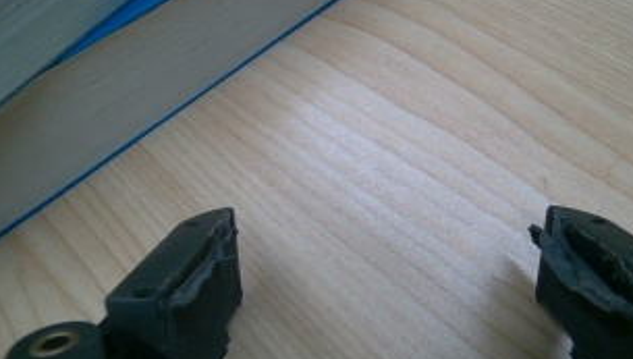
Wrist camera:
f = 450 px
[request] Is the separation between pixel (380, 210) and the camera under 21 centimeters?
[reply] Yes
[request] Report the depth value at pixel (476, 54). [centimeters]
[reply] 14.0 centimeters
[request] How far off is pixel (304, 61) from pixel (287, 239), in centimeters?
[reply] 6.0 centimeters
[request] Quick check: how far is pixel (476, 54) from pixel (368, 320), in centimeters?
[reply] 9.0 centimeters
[request] Pick the farther one: pixel (368, 320) or pixel (455, 52).
[reply] Pixel (455, 52)
[request] Out of pixel (304, 61) and pixel (287, 239), which one is the farther away?
[reply] Pixel (304, 61)
